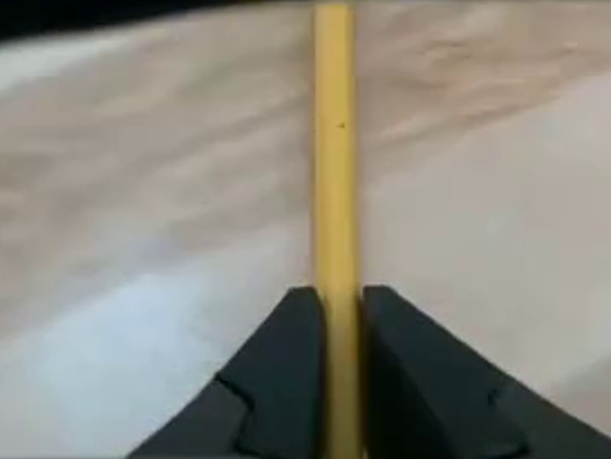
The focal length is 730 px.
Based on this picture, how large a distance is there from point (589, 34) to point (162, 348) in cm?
7.8

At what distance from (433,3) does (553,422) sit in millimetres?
68

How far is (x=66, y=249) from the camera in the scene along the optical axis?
3.67 inches

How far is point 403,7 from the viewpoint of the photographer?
0.11 metres

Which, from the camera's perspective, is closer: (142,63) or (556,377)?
(556,377)

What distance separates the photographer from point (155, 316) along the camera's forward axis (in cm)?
9.0

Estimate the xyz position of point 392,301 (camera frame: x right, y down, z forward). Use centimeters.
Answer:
(1.1, 0.9, 9.5)

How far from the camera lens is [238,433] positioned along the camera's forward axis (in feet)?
0.21

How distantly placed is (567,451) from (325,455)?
0.104 ft

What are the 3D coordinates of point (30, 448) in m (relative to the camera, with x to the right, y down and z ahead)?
(-0.032, 0.025, 0.082)

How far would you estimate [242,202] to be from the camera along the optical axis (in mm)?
97

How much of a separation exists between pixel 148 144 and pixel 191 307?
0.083 feet

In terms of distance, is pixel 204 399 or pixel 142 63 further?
pixel 142 63

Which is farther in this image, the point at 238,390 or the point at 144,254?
the point at 144,254

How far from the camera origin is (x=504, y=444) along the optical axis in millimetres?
63

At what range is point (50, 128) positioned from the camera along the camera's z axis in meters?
0.10

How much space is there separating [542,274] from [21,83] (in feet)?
0.26

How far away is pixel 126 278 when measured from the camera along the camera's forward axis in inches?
3.61

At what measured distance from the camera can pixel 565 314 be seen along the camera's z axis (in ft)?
0.29

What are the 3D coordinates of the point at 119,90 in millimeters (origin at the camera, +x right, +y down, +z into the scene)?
(-27, -20, 105)
